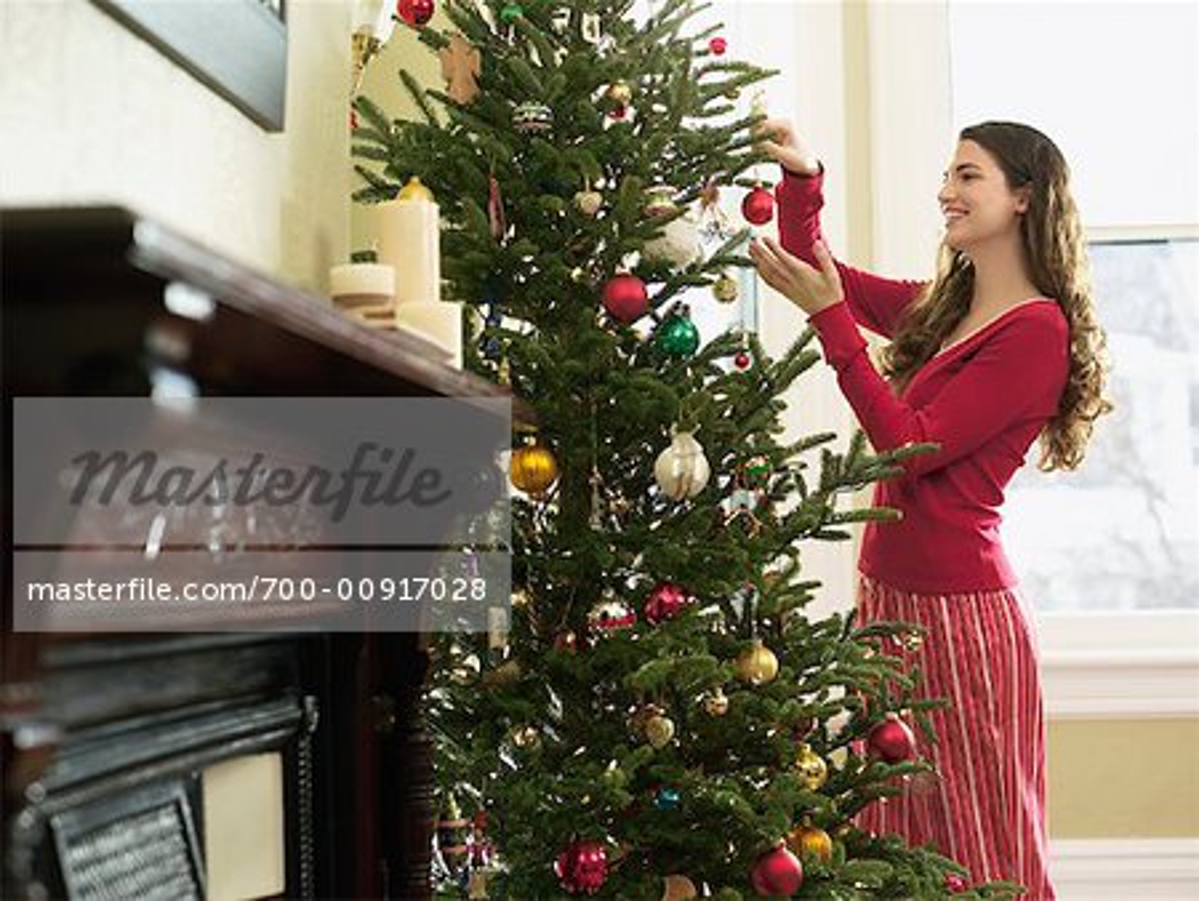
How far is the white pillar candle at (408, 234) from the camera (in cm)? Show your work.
Endpoints: (409, 179), (412, 303)
True size ≈ 12.2 cm
Size in pixels = sqrt((412 - 409)^2 + (303 - 179)^2) = 124 px
Focal length ≈ 1780 px
Depth = focal length * true size / size in pixels = 1780 * 12.2 / 124 = 175.1 cm
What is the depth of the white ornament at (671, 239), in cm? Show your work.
Endpoints: (643, 246), (701, 245)
True size ≈ 7.8 cm
Size in pixels = sqrt((701 - 643)^2 + (246 - 245)^2) = 58 px
Depth = focal length * true size / size in pixels = 1780 * 7.8 / 58 = 239.4 cm
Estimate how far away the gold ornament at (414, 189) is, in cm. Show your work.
Endpoints: (395, 195), (434, 197)
True size ≈ 4.3 cm
Size in pixels = sqrt((434 - 395)^2 + (197 - 195)^2) = 39 px
Depth = focal length * true size / size in pixels = 1780 * 4.3 / 39 = 196.3 cm
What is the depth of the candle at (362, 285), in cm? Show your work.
Endpoints: (329, 285), (395, 285)
True size ≈ 5.8 cm
Size in pixels = 395 - 329 = 66 px
Depth = focal length * true size / size in pixels = 1780 * 5.8 / 66 = 156.4 cm
